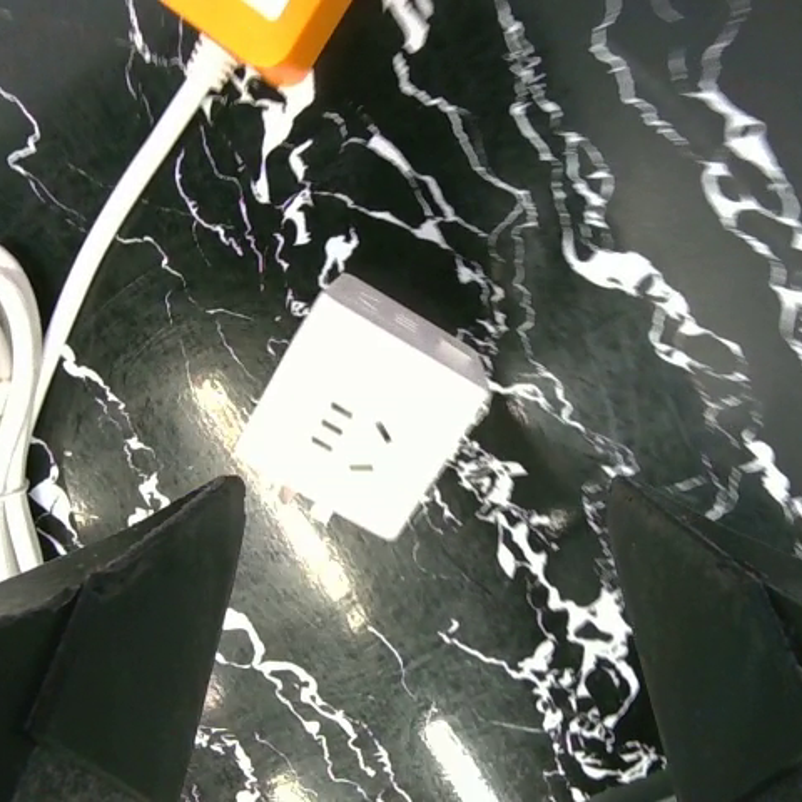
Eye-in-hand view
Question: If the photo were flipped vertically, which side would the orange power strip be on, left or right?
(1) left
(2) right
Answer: (1) left

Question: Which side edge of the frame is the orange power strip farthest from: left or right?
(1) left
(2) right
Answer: (2) right

